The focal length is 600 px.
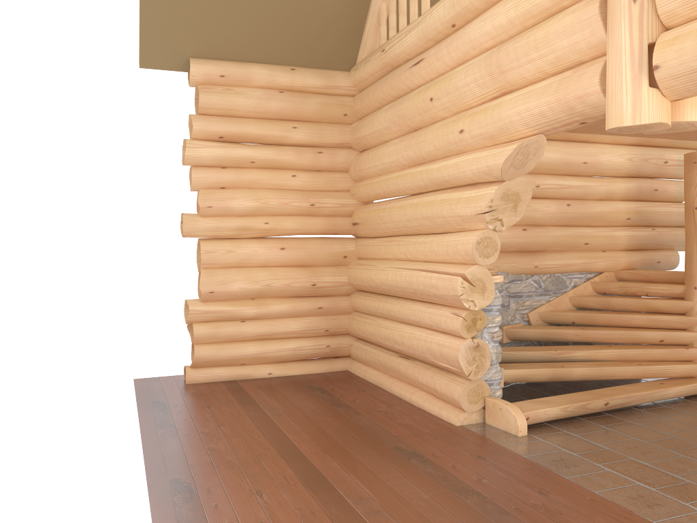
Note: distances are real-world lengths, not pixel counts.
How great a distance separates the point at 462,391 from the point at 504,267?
2.20 meters

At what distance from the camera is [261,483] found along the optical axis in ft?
15.4

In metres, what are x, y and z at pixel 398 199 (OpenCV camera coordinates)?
(0.64, -0.80, 7.73)

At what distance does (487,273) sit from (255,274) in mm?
3532

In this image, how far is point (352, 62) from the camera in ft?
28.9

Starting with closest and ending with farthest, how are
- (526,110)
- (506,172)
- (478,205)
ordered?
1. (526,110)
2. (506,172)
3. (478,205)

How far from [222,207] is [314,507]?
16.1 ft

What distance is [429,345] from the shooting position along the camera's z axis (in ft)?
21.7

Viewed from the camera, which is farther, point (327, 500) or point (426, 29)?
point (426, 29)

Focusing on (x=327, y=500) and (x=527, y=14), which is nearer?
(x=327, y=500)

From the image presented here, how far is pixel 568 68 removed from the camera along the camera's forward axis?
15.6ft

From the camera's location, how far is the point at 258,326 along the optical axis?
27.8 ft

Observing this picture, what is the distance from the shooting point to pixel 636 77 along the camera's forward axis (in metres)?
3.92

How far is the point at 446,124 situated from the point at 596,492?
3691mm

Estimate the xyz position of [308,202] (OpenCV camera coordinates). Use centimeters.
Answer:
(-58, -84, 860)

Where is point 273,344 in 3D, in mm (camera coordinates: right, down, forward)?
(-1066, 1172, 8557)

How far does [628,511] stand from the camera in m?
4.11

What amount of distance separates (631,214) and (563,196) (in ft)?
3.72

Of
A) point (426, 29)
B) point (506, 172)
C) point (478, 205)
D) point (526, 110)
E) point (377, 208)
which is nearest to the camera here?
point (526, 110)

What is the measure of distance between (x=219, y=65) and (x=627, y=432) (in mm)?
6575

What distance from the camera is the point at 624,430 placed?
590 cm

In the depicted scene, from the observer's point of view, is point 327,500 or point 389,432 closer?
point 327,500

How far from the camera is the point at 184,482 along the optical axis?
472cm
